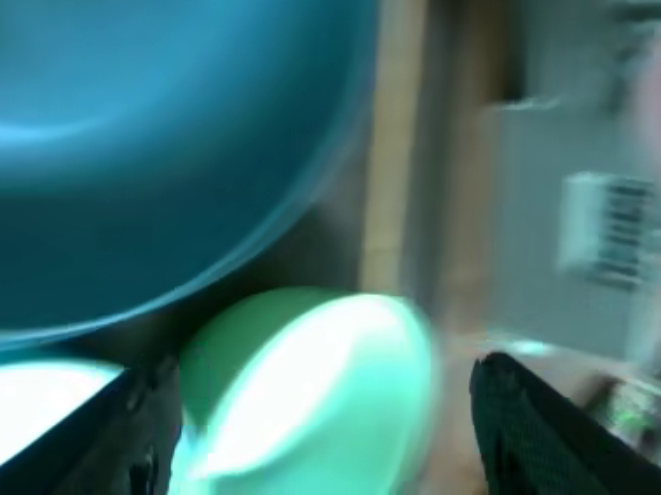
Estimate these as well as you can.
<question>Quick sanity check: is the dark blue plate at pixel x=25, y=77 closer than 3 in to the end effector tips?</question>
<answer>No.</answer>
